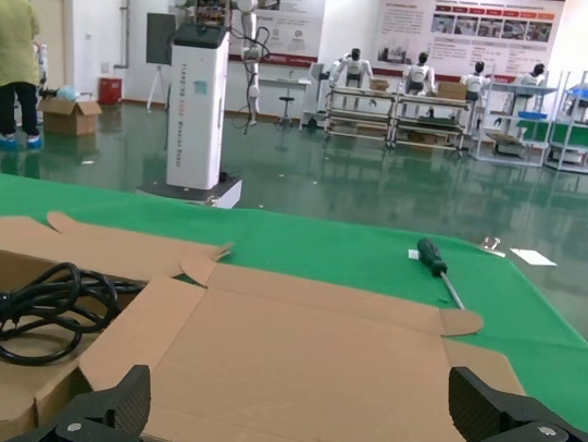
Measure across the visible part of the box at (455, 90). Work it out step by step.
Real size ~ 35.5 cm
Opposite edges: (439, 89), (466, 92)
Size in pixels = sqrt((466 - 439)**2 + (92 - 89)**2) = 27 px
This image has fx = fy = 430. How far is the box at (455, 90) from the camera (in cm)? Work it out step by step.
Depth = focal length * real size / size in pixels = 430 * 35.5 / 27 = 565.4 cm
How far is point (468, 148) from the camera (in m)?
5.950
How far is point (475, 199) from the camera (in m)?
3.978
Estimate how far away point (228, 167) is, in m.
4.316
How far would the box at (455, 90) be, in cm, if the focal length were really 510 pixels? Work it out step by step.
Depth = focal length * real size / size in pixels = 510 * 35.5 / 27 = 670.6 cm
